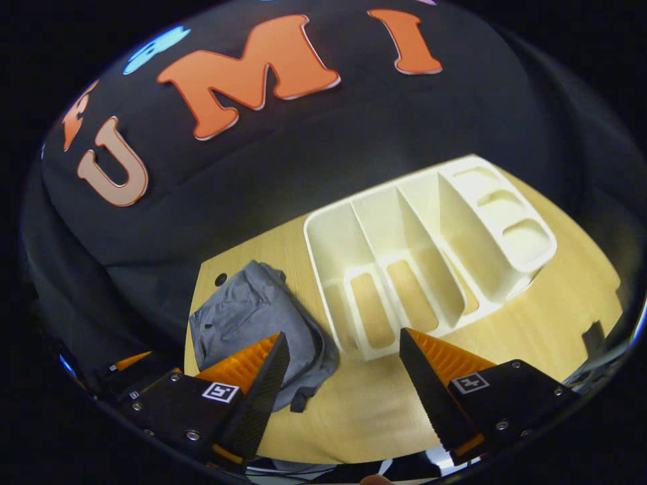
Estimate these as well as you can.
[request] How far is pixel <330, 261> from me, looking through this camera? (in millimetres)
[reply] 383 mm
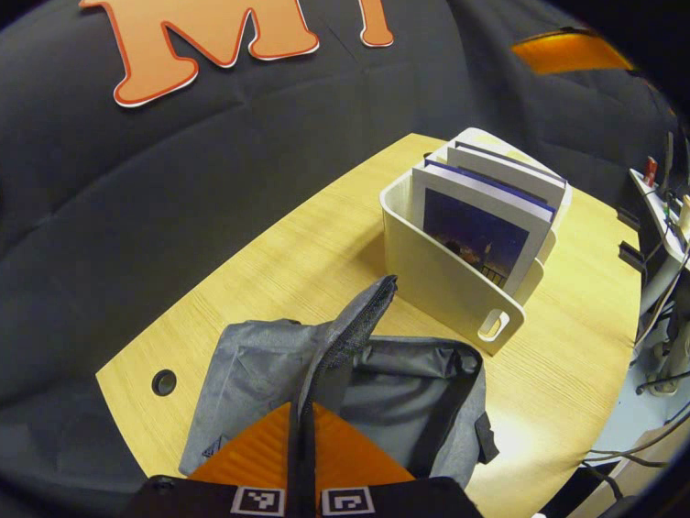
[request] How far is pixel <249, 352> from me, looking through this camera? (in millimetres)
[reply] 389 mm
